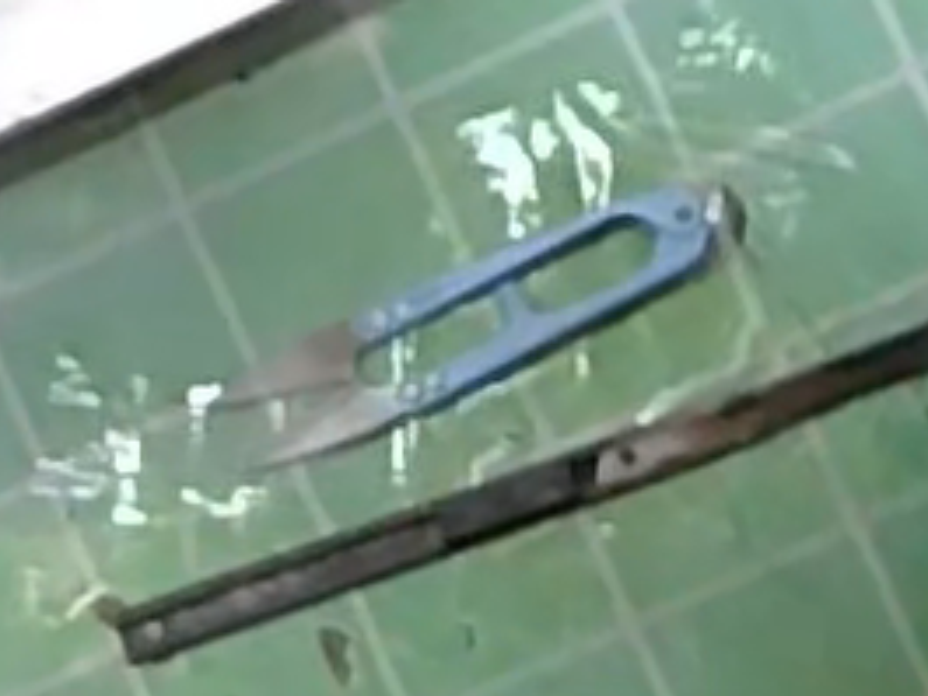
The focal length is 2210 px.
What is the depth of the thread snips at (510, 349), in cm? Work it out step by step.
Endpoints: (223, 406), (725, 185)
Real size: about 10.9 cm
Apparent size = sqrt((725 - 223)^2 + (406 - 185)^2) = 548 px
Depth = focal length * real size / apparent size = 2210 * 10.9 / 548 = 44.0 cm
